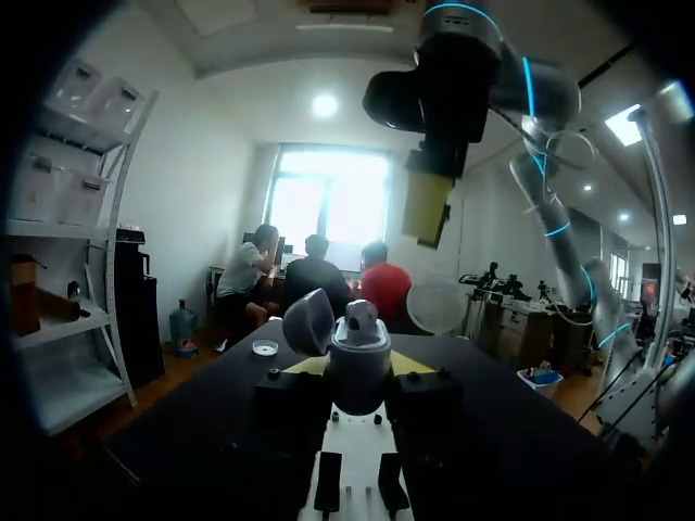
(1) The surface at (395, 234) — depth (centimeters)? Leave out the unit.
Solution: 291.9
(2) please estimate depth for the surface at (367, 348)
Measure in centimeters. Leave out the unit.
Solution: 8.6
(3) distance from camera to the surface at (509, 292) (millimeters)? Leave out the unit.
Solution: 1726
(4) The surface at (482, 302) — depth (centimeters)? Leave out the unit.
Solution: 207.4
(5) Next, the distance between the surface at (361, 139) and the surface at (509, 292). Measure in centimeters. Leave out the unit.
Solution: 247.7
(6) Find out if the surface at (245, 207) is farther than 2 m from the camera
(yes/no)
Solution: Yes.
